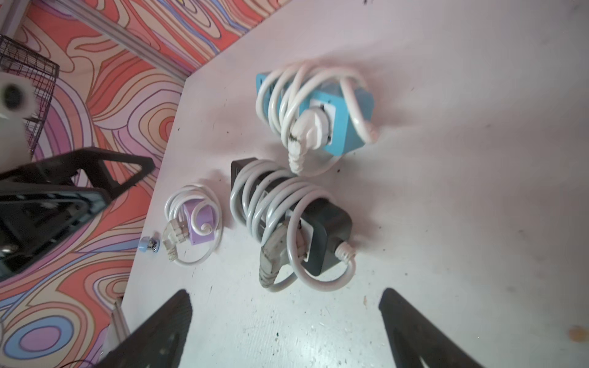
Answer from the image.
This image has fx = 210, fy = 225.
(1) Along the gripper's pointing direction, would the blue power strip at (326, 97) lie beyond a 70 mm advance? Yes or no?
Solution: Yes
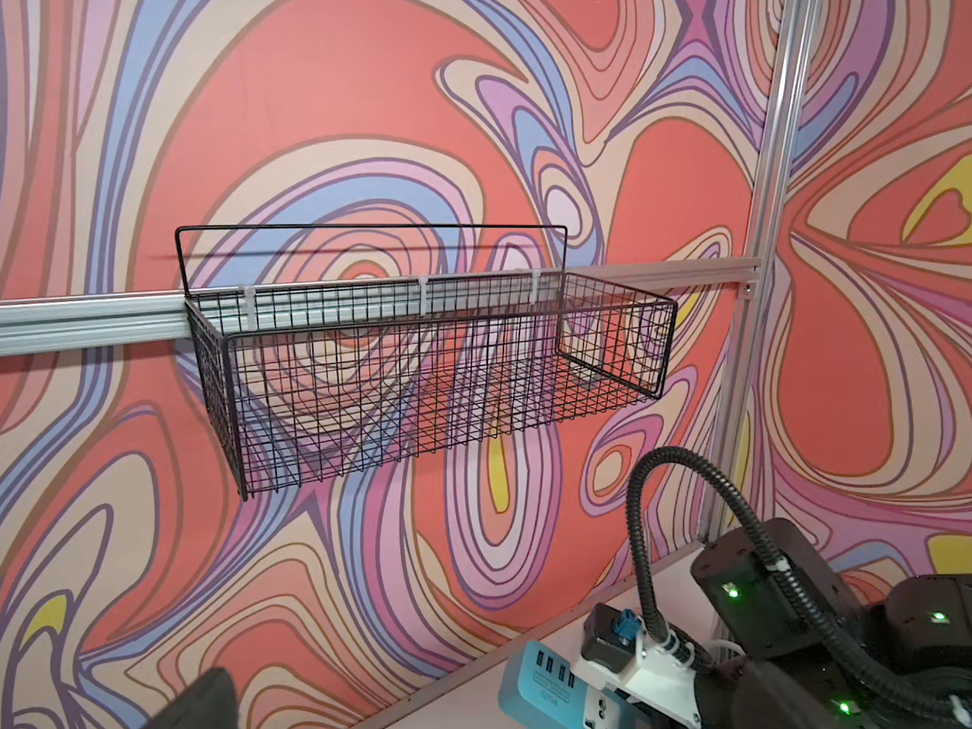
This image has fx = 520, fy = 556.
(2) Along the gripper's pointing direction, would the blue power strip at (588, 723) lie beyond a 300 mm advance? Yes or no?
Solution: No
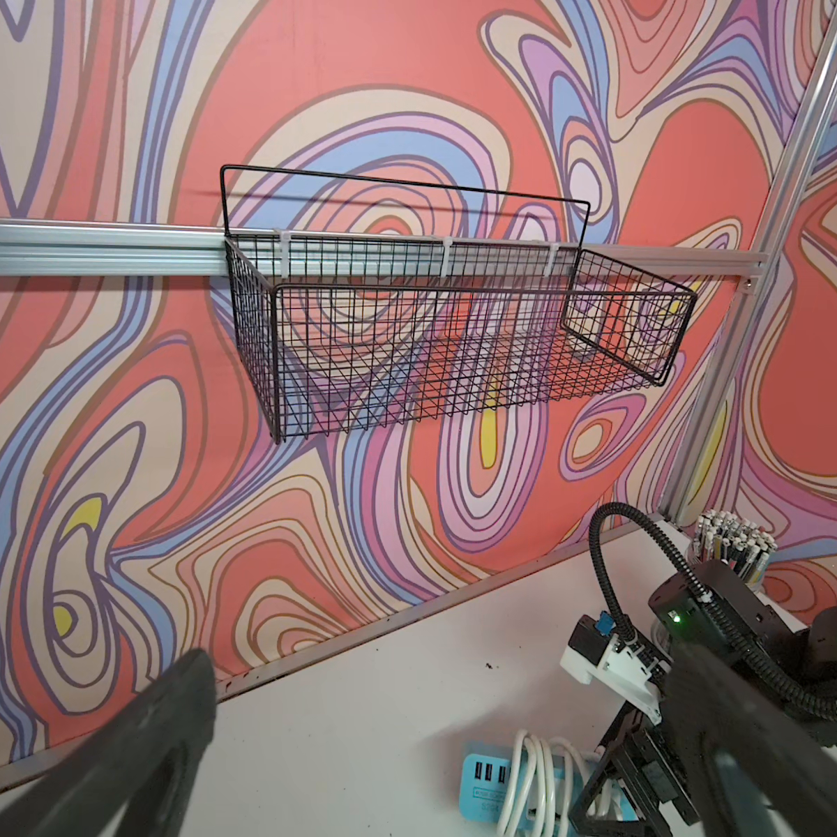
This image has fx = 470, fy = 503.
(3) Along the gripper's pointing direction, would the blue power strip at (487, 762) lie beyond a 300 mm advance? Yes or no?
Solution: No
